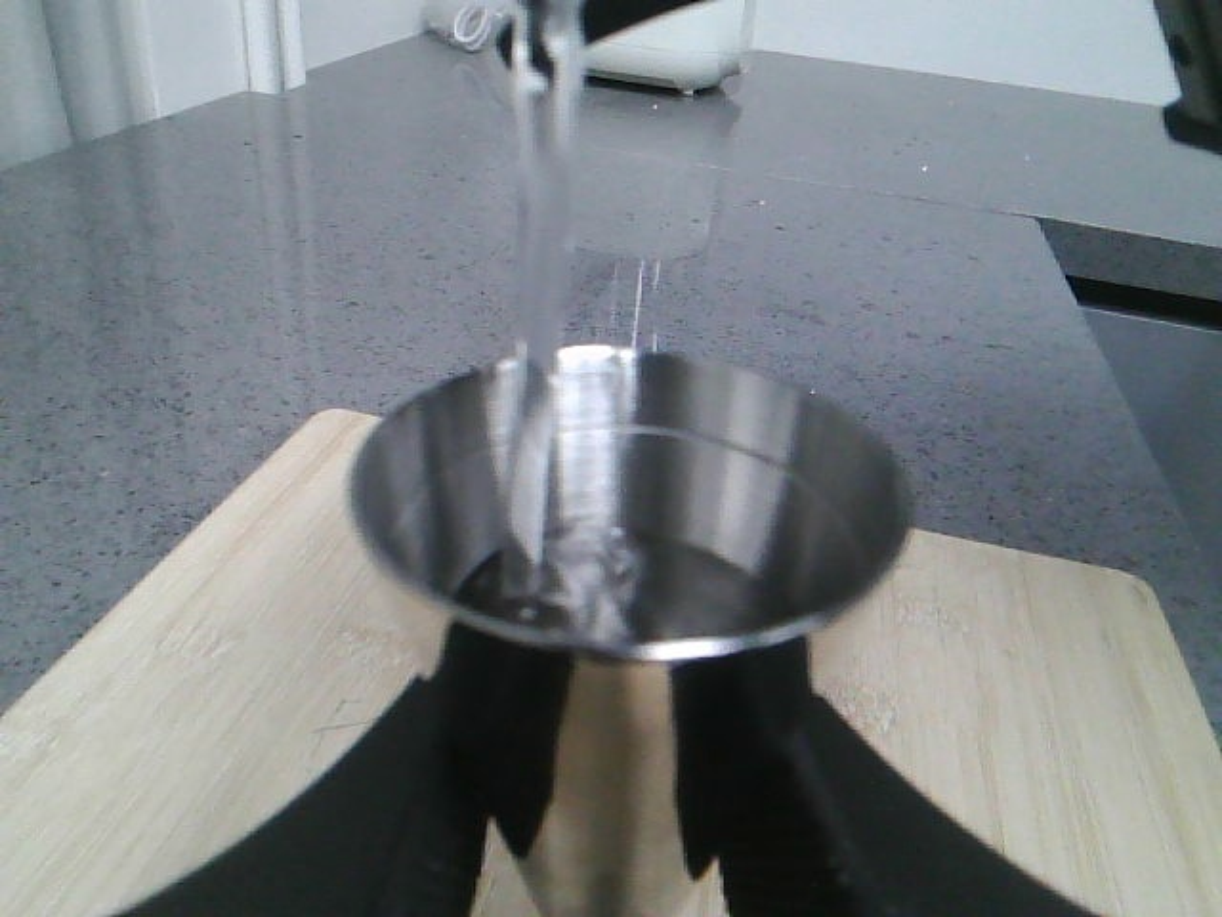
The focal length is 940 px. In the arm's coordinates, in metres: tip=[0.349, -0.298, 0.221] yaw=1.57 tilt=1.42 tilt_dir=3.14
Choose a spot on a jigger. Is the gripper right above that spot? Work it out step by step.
Jigger: at (753, 505)
Where the gripper would land: (608, 688)
Gap right in the picture ≈ 0.014 m
Gap up in the picture ≈ -0.001 m
Picture right, in the arm's axes = (cos(yaw), sin(yaw)) = (cos(1.57), sin(1.57)) = (0.001, 1.000)
Picture up, in the arm's axes = (-sin(yaw), cos(yaw)) = (-1.000, 0.001)
Move = gap right · picture right + gap up · picture up = 0.014 · (0.001, 1.000) + (-0.001) · (-1.000, 0.001) = (0.001, 0.014) m
New position = tip + move = (0.349, -0.298) + (0.001, 0.014) = (0.350, -0.284) m
Distance to move = √(0.001² + 0.014²) = 0.014 m
Lined up (within 0.02 m)? 0.014 < 0.02, so yes
